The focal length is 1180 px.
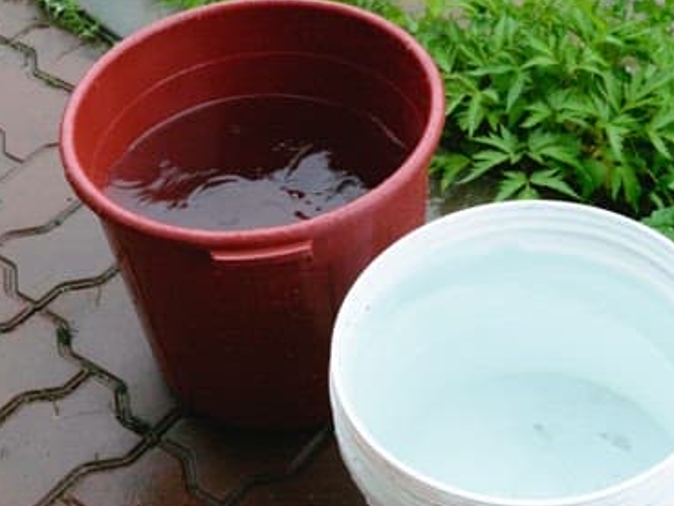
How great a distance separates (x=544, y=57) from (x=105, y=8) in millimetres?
1216

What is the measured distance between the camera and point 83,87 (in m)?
2.01

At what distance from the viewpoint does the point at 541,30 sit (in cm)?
261

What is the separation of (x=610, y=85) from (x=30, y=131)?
1365 millimetres

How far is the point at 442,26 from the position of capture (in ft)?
8.81

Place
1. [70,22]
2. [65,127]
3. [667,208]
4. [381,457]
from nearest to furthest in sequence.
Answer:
1. [381,457]
2. [65,127]
3. [667,208]
4. [70,22]

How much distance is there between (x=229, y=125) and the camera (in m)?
2.22

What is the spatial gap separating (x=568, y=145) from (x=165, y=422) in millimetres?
1004

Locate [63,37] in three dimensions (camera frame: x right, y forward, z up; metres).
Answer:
(-0.70, 3.05, 0.55)

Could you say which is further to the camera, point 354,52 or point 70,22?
point 70,22

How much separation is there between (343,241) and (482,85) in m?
0.94

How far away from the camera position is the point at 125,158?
7.02 feet

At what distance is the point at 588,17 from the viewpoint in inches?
101

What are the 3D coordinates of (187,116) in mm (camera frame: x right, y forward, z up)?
(-278, 2213, 255)

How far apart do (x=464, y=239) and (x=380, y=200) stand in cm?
16

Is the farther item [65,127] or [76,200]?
[76,200]

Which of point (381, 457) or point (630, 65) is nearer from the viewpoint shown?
point (381, 457)

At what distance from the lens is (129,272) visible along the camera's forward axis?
198 cm

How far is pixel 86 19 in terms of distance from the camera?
307 centimetres

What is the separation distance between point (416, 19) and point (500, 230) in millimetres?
1230

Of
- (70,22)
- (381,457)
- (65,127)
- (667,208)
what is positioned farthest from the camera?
(70,22)

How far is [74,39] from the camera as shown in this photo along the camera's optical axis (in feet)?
9.99

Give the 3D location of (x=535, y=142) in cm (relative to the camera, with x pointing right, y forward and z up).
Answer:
(42, 247, 23)
